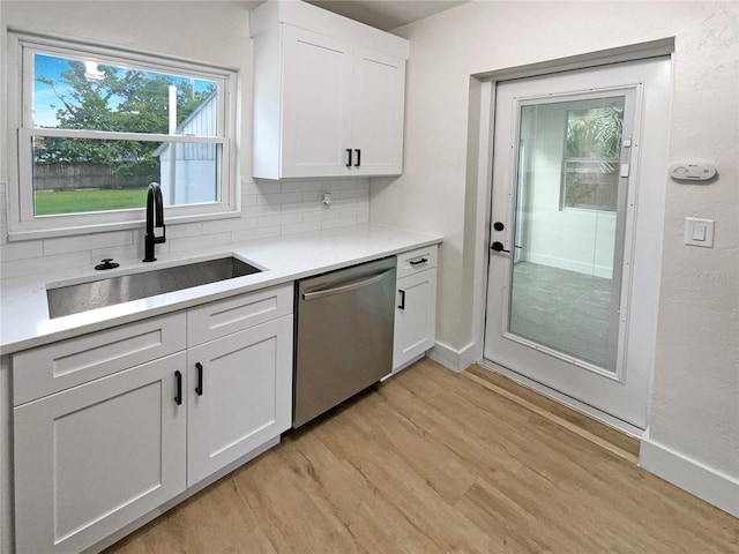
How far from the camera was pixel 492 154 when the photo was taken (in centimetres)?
283

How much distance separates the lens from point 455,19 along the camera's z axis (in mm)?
2695

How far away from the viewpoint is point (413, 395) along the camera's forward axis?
272 cm

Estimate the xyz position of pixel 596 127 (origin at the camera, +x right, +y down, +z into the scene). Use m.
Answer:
(1.21, -0.80, 2.35)

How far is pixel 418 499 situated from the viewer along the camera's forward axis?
6.26 ft

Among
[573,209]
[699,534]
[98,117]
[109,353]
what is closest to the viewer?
[109,353]

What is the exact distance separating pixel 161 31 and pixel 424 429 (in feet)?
8.00

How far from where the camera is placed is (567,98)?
7.98 ft

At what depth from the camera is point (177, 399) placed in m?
1.68

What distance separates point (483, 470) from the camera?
2094 mm

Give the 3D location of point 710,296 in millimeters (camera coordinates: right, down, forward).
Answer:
(1435, 80, 1847)

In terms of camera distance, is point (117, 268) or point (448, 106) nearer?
point (117, 268)

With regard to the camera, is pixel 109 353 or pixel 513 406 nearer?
pixel 109 353

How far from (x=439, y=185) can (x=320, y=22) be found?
1198 millimetres

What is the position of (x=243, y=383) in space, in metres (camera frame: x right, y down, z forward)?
(-0.55, 0.47, 1.92)

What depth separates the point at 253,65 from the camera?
2543 millimetres

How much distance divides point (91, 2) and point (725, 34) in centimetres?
264

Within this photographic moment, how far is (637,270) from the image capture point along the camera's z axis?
229cm

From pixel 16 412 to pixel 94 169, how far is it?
1268 millimetres

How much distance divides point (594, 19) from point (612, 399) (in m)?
1.98

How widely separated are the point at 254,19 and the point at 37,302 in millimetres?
1843

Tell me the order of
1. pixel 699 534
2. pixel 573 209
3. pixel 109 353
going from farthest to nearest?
pixel 573 209, pixel 699 534, pixel 109 353

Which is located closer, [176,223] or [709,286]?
[709,286]
